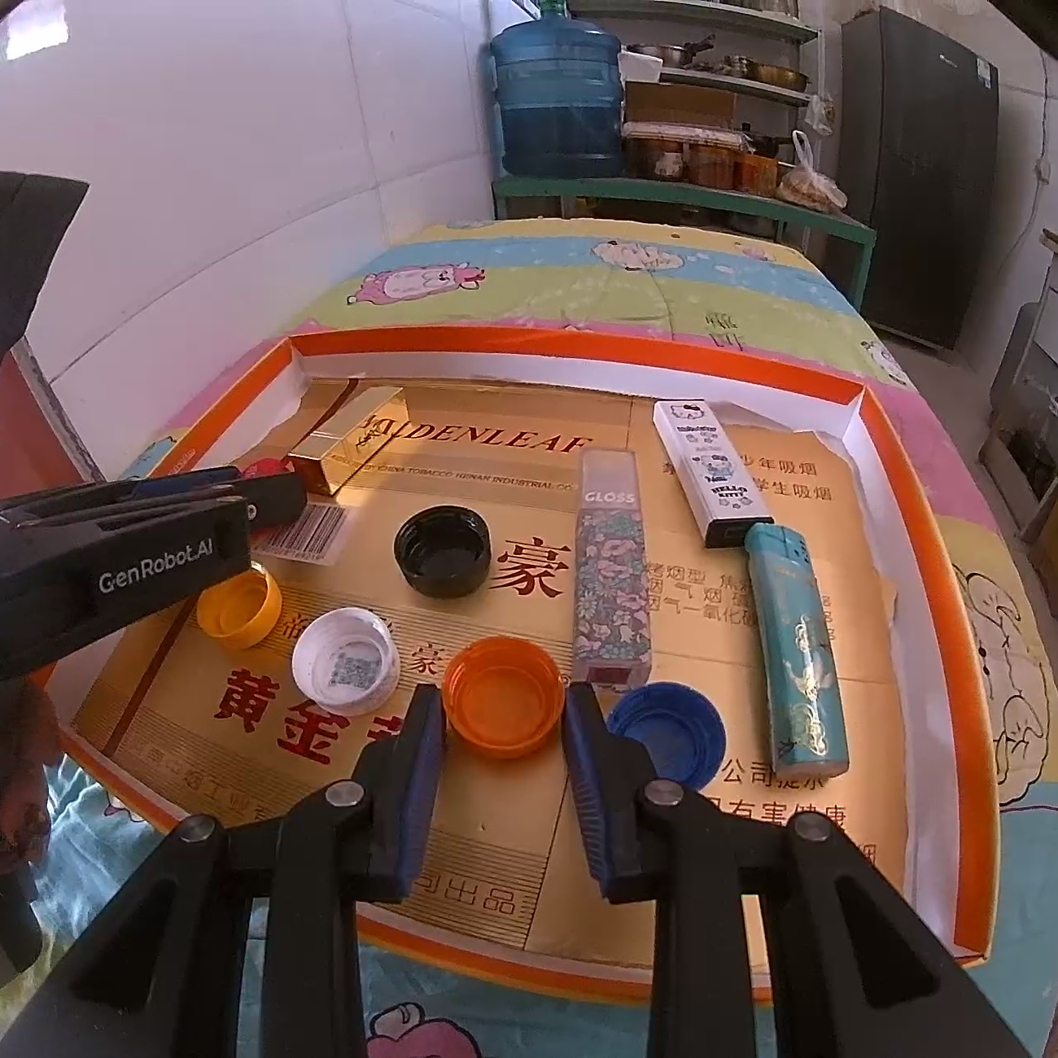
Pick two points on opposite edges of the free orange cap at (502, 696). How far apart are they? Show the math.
Actual size ≈ 3.1 cm
Edge pixels: (502, 636), (502, 758)
Size in pixels = 758 - 636 = 122 px
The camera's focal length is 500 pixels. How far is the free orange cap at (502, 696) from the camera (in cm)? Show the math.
Distance = focal length · actual size / size in pixels = 500 · 3.1 / 122 = 12.7 cm
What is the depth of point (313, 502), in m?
0.188
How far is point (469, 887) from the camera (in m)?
0.104
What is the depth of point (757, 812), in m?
0.108
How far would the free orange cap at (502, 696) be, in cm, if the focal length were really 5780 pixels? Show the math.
Distance = focal length · actual size / size in pixels = 5780 · 3.1 / 122 = 146.9 cm
